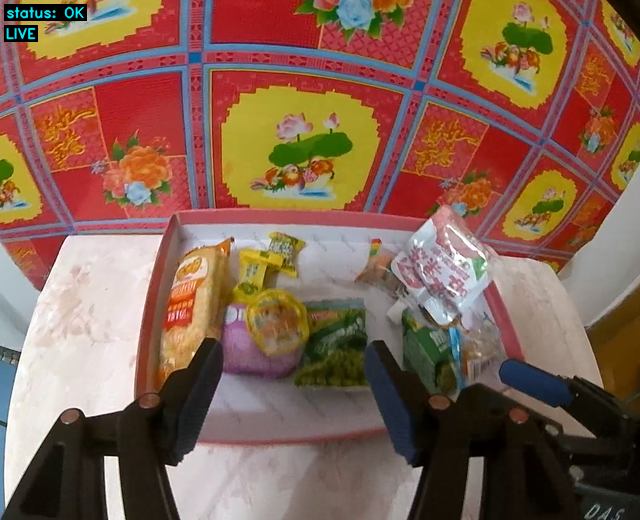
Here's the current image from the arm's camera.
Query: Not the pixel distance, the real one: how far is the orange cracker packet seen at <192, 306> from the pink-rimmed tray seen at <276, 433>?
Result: 9.4cm
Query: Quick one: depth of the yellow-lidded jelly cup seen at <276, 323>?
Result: 16.3cm
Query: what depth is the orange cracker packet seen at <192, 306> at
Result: 15.9cm
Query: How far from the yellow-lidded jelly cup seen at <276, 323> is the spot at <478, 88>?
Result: 22.2cm
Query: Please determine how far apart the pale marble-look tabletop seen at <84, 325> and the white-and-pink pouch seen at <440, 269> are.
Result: 27.7cm
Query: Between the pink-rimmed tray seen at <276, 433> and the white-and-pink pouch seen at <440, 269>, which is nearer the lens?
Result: the pink-rimmed tray
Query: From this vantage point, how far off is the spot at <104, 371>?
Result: 14.5cm
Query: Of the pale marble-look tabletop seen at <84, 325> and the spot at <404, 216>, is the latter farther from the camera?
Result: yep
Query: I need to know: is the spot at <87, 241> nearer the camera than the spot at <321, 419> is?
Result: nope
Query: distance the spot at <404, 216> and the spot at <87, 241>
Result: 30.6cm
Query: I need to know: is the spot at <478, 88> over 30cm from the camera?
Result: nope
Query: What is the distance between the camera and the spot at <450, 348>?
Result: 17.2cm
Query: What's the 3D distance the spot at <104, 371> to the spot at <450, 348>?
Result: 23.8cm
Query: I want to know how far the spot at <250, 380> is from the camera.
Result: 16.9cm
